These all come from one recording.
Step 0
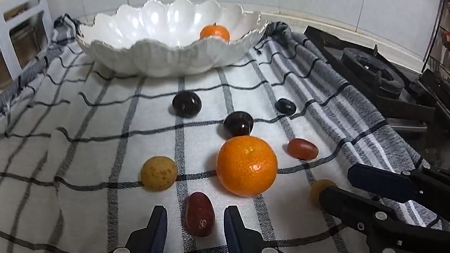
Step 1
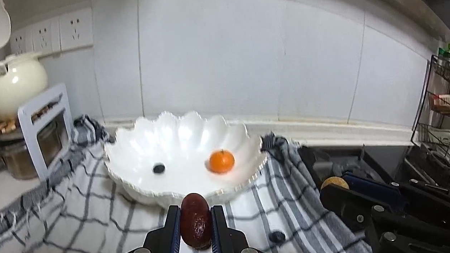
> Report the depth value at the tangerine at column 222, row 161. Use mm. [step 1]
That's 394 millimetres.
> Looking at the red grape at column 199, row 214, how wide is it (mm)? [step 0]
It's about 19 millimetres across.
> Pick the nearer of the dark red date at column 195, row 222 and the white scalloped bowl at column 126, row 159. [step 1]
The dark red date sits closer.
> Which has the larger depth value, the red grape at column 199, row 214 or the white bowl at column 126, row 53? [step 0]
The white bowl, by depth.
